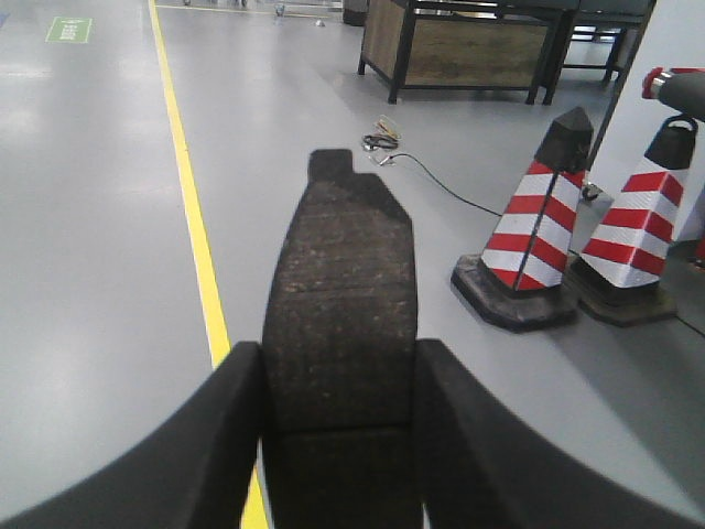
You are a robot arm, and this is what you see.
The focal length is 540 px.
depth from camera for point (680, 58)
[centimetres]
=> 206.7 cm from the camera.
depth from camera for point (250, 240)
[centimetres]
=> 199.0 cm from the camera.
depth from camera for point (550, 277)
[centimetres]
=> 176.4 cm from the camera.
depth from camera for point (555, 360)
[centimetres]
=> 164.0 cm from the camera.
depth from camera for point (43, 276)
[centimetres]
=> 169.8 cm from the camera.
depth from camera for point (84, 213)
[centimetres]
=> 202.1 cm from the camera.
